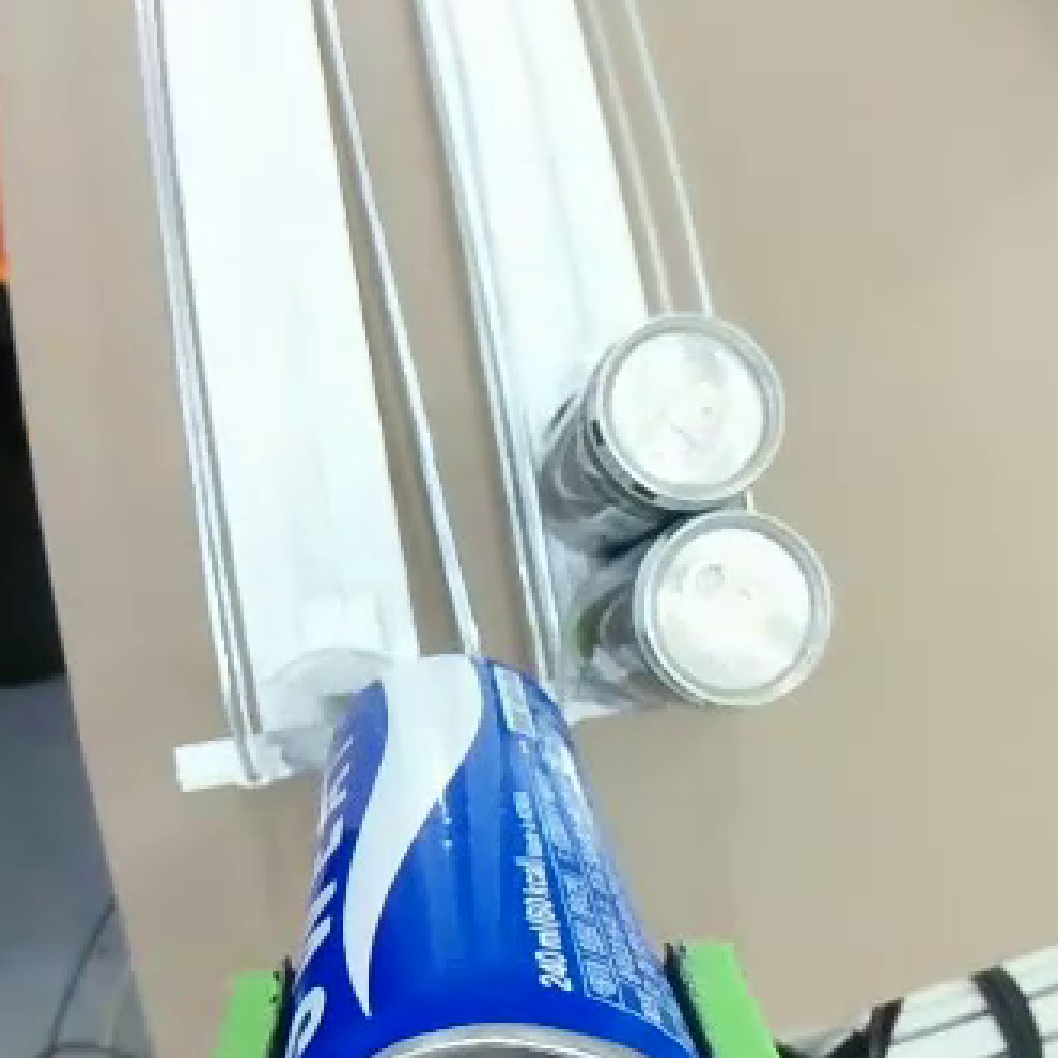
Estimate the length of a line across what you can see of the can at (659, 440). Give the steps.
Real size ≈ 5.1 cm
Endpoints: (620, 345), (689, 511)
Size in pixels = √((689 − 620)² + (511 − 345)²) = 180 px
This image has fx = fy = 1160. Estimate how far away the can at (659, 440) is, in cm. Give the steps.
Depth = focal length × real size / size in pixels = 1160 × 5.1 / 180 = 32.9 cm
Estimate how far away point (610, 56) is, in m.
0.458
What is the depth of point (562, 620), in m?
0.450
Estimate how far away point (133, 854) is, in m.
0.444
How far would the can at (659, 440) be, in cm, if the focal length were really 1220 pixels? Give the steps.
Depth = focal length × real size / size in pixels = 1220 × 5.1 / 180 = 34.6 cm
